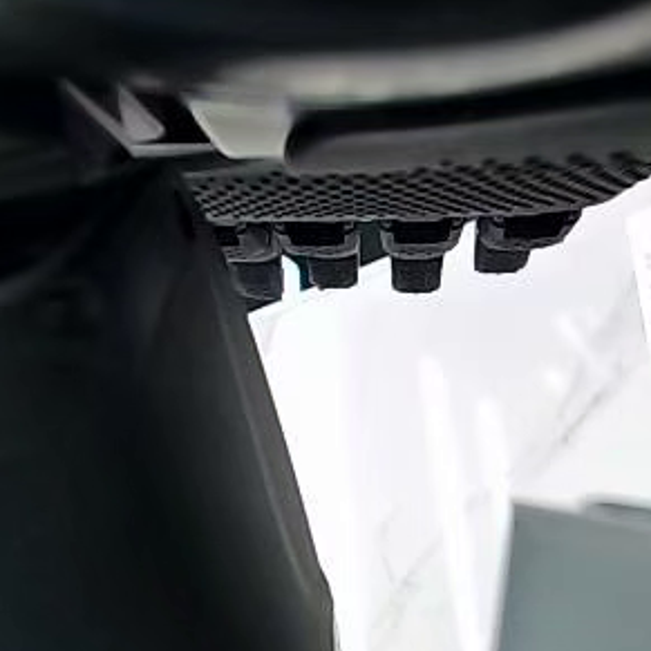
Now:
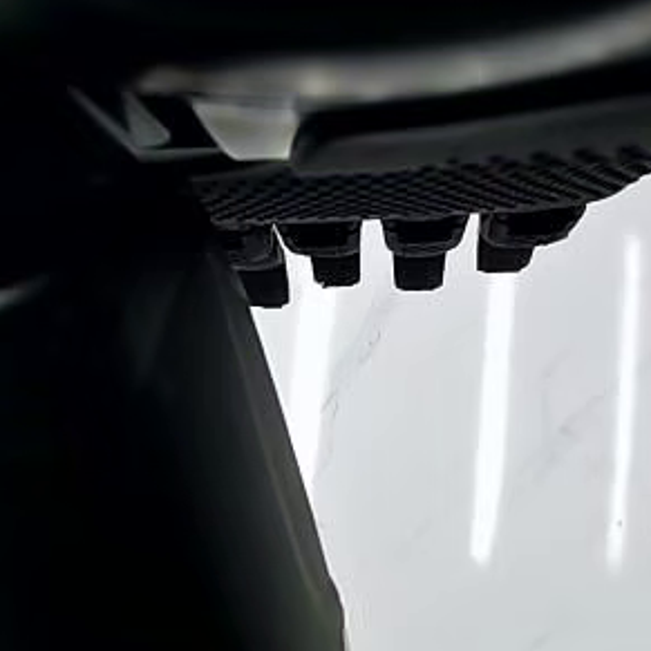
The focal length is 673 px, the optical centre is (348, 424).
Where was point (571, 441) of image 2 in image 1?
[411, 594]
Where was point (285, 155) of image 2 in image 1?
on the gripper
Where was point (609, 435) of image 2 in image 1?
[442, 584]
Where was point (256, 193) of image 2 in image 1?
on the gripper
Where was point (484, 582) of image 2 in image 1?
out of view
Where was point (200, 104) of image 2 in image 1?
on the gripper
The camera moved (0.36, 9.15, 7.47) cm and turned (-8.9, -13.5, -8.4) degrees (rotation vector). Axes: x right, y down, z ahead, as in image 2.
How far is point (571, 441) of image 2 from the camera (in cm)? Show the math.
Match in image 1: (411, 594)
Lens distortion: small
With the camera's turn undone = (411, 594) rotated by (8.9, 13.5, 8.4) degrees = (554, 511)
Shift in y = 511 - 441 = 70 px
Pixels from centre = 511 - 424 = 87 px
Depth = (focal length * move down - pixels from centre * move ahead) / shift = (673 * 9.15 - 87 * 7.47) / 70 = (6157.95 - 649.89) / 70 = 5508.06 / 70 = 78.7 cm
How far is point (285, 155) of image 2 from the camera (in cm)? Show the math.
Match in image 1: it moves with the camera, so can't triangulate
Estimated depth: about 5.8 cm
